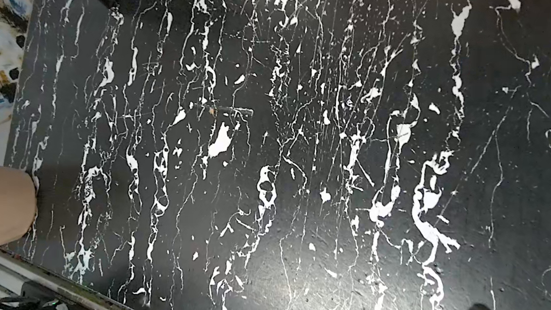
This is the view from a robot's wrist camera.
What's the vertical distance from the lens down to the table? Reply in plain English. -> The lens's height over the table is 33.1 centimetres.
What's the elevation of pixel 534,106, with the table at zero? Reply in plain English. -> Pixel 534,106 is 0.0 centimetres above the table.
